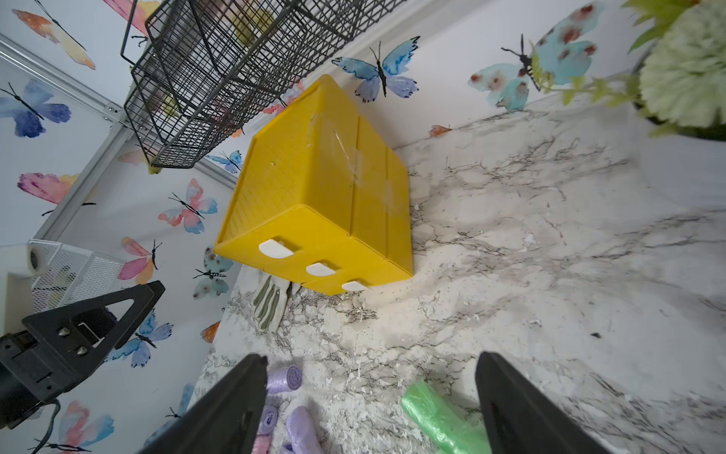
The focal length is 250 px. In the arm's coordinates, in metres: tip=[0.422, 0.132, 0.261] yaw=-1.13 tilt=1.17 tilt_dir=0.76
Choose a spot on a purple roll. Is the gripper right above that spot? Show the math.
Purple roll: pixel (283, 380)
Spot straight below the gripper: (512, 399)
Offset right in the image ~ -0.343 m
Offset up in the image ~ 0.028 m
Image right, in the arm's axes = (cos(yaw), sin(yaw)) = (cos(-1.13), sin(-1.13)) = (0.427, -0.904)
Image up, in the arm's axes = (-sin(yaw), cos(yaw)) = (0.904, 0.427)
Move = offset right * image right + offset up * image up = -0.343 * (0.427, -0.904) + 0.028 * (0.904, 0.427) = (-0.121, 0.322) m
Goal = tip + move = (0.422, 0.132) + (-0.121, 0.322) = (0.301, 0.454) m
Length of the move = sqrt((-0.121)**2 + 0.322**2) = 0.344 m
Lined up (within 0.02 m)? 0.344 >= 0.02, so no
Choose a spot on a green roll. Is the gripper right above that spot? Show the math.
Green roll: pixel (439, 417)
Spot straight below the gripper: (512, 399)
Offset right in the image ~ -0.071 m
Offset up in the image ~ -0.015 m
Image right, in the arm's axes = (cos(yaw), sin(yaw)) = (cos(-1.13), sin(-1.13)) = (0.427, -0.904)
Image up, in the arm's axes = (-sin(yaw), cos(yaw)) = (0.904, 0.427)
Move = offset right * image right + offset up * image up = -0.071 * (0.427, -0.904) + (-0.015) * (0.904, 0.427) = (-0.044, 0.058) m
Goal = tip + move = (0.422, 0.132) + (-0.044, 0.058) = (0.378, 0.190) m
Length of the move = sqrt((-0.044)**2 + 0.058**2) = 0.073 m
Lined up (within 0.02 m)? 0.073 >= 0.02, so no
